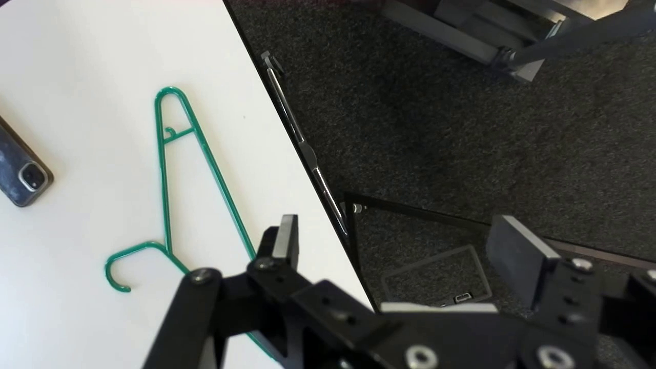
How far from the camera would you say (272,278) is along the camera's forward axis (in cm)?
10.8

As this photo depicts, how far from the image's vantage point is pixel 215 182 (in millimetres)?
475

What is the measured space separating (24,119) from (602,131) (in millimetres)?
1436

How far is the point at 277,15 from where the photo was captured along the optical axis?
1.137m

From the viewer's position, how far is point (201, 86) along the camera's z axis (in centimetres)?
45.2

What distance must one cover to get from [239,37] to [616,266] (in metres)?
1.370

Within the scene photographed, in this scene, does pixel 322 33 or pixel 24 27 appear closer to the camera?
pixel 24 27

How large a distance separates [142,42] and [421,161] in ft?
3.035

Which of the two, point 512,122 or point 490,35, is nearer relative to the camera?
point 490,35

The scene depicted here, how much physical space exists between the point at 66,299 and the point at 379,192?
0.906m

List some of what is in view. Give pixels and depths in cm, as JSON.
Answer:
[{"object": "dark phone", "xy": [23, 166], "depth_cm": 49.7}]

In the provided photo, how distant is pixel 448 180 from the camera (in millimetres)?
1180

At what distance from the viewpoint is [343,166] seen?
3.964 ft

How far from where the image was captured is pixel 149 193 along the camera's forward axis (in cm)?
49.0

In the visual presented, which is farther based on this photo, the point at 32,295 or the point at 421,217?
the point at 421,217

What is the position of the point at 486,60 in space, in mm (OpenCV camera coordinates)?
(482, -366, 1035)

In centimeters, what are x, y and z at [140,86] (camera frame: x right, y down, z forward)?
(-24.0, -12.9, 46.1)

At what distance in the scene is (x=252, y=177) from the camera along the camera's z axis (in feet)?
1.536
